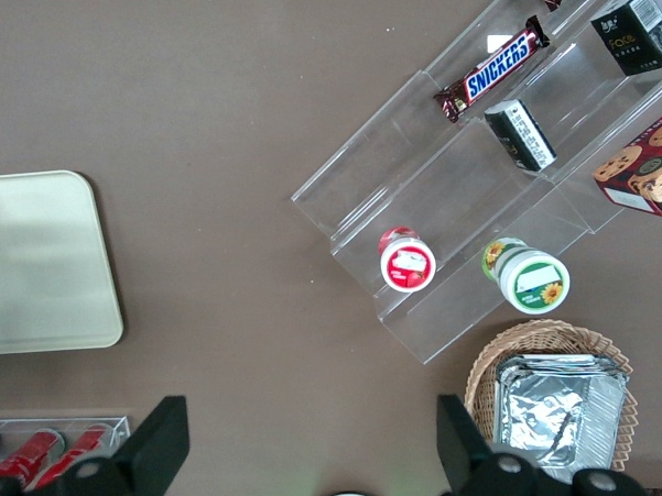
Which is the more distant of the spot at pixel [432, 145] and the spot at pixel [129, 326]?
the spot at pixel [129, 326]
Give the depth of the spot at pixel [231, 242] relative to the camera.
~613 mm
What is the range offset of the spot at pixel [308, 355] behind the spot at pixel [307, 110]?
~88 mm
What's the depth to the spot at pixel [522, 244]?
~393 mm
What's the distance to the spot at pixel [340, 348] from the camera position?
~643 mm
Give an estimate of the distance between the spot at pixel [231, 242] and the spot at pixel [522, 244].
~381 mm
